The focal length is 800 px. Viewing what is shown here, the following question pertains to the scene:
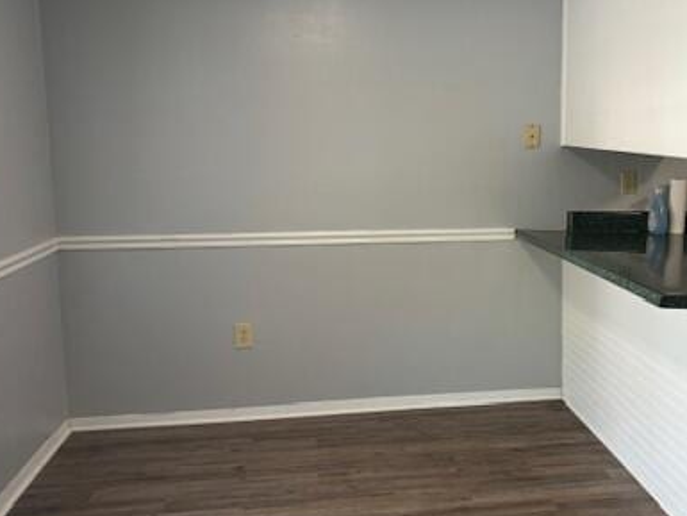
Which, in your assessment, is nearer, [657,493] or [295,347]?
[657,493]

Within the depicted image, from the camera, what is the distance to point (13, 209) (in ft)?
11.2

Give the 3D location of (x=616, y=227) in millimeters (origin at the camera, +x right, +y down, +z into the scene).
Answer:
(1375, -151, 3924)

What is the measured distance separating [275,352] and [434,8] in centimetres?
186

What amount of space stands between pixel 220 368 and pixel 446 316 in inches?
45.2

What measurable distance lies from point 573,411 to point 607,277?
1.31 m

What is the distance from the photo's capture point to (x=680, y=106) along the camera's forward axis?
8.90 feet

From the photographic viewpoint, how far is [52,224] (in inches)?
153

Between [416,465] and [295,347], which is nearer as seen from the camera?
[416,465]

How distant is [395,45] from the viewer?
3.85 meters

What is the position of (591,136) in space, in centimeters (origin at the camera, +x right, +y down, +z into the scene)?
(115, -56, 360)

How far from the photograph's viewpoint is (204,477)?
11.3 ft

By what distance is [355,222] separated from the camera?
3.97 meters

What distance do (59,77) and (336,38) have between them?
4.20 feet

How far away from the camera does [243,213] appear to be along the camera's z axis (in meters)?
3.95

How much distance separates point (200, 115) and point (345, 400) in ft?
5.15

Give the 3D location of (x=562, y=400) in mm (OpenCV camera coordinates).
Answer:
(1137, 740, 4096)

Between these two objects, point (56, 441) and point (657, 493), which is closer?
point (657, 493)

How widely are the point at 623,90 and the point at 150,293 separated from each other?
7.81 ft

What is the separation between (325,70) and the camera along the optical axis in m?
3.85

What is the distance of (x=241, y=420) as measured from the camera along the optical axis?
406 cm
